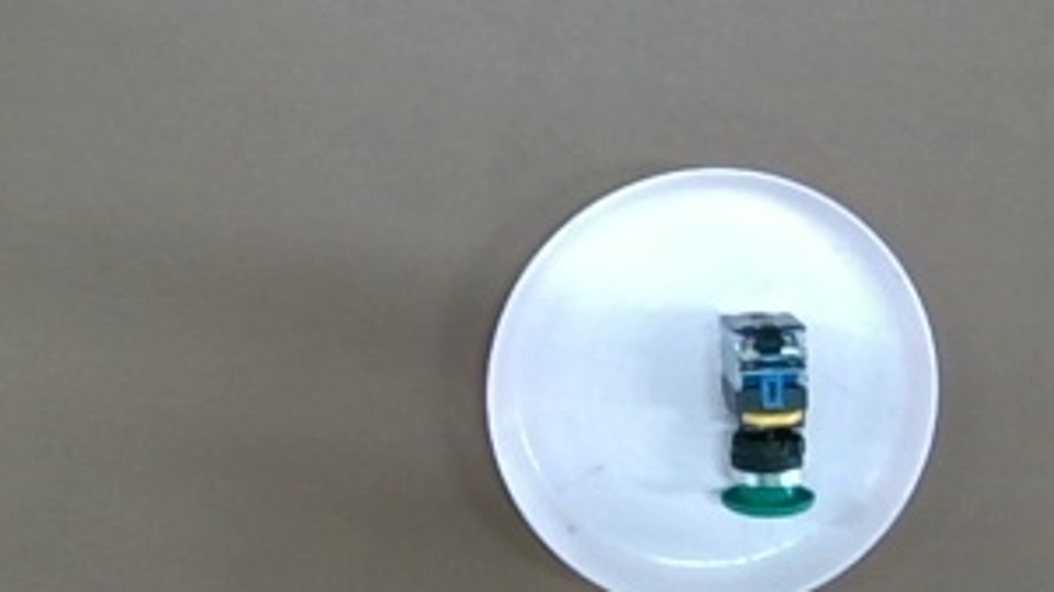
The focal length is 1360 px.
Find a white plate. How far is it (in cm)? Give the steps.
Pixel: (607, 422)
Opposite edges: (488, 390), (936, 390)
Span in the image = 936 − 488 = 448 px
Physical span ≈ 18.5 cm
Depth = focal length × physical span / span in the image = 1360 × 18.5 / 448 = 56.2 cm
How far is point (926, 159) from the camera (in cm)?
56.7
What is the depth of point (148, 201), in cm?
56.3
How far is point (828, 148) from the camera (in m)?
0.566
